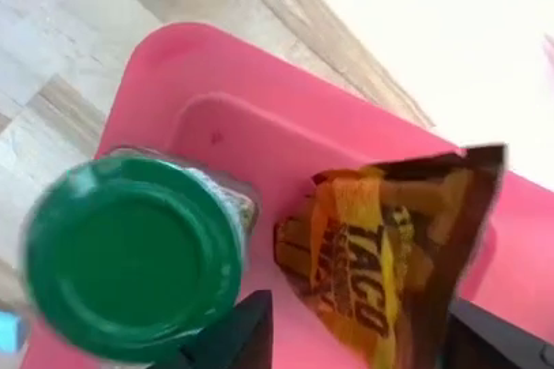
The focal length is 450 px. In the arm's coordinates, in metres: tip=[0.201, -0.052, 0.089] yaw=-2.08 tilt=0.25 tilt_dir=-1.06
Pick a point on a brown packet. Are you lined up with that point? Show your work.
Brown packet: pixel (376, 245)
Spot straight below the gripper: (337, 283)
Gap right in the picture: about 0.008 m
Gap up in the picture: about 0.015 m
Picture right, in the arm's axes = (cos(yaw), sin(yaw)) = (cos(-2.08), sin(-2.08)) = (-0.487, -0.873)
Picture up, in the arm's axes = (-sin(yaw), cos(yaw)) = (0.873, -0.487)
Move = gap right * picture right + gap up * picture up = 0.008 * (-0.487, -0.873) + 0.015 * (0.873, -0.487) = (0.009, -0.014) m
New position = tip + move = (0.201, -0.052) + (0.009, -0.014) = (0.210, -0.066) m
Distance to move = sqrt(0.009^2 + (-0.014)^2) = 0.017 m
Lined up (within 0.02 m)? 0.017 < 0.02, so yes
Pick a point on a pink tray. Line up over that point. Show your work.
Pink tray: pixel (218, 105)
Spot straight below the gripper: (337, 283)
Gap right in the picture: about -0.040 m
Gap up in the picture: about 0.063 m
Picture right, in the arm's axes = (cos(yaw), sin(yaw)) = (cos(-2.08), sin(-2.08)) = (-0.487, -0.873)
Picture up, in the arm's axes = (-sin(yaw), cos(yaw)) = (0.873, -0.487)
Move = gap right * picture right + gap up * picture up = -0.040 * (-0.487, -0.873) + 0.063 * (0.873, -0.487) = (0.074, 0.004) m
New position = tip + move = (0.201, -0.052) + (0.074, 0.004) = (0.275, -0.048) m
Distance to move = sqrt(0.074^2 + 0.004^2) = 0.074 m
Lined up to begin with (within 0.02 m)? 0.074 >= 0.02, so no
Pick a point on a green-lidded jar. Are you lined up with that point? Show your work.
Green-lidded jar: pixel (140, 226)
Spot straight below the gripper: (337, 283)
Gap right in the picture: about -0.048 m
Gap up in the picture: about 0.024 m
Picture right, in the arm's axes = (cos(yaw), sin(yaw)) = (cos(-2.08), sin(-2.08)) = (-0.487, -0.873)
Picture up, in the arm's axes = (-sin(yaw), cos(yaw)) = (0.873, -0.487)
Move = gap right * picture right + gap up * picture up = -0.048 * (-0.487, -0.873) + 0.024 * (0.873, -0.487) = (0.044, 0.030) m
New position = tip + move = (0.201, -0.052) + (0.044, 0.030) = (0.245, -0.022) m
Distance to move = sqrt(0.044^2 + 0.030^2) = 0.053 m
Lined up (within 0.02 m)? 0.053 >= 0.02, so no
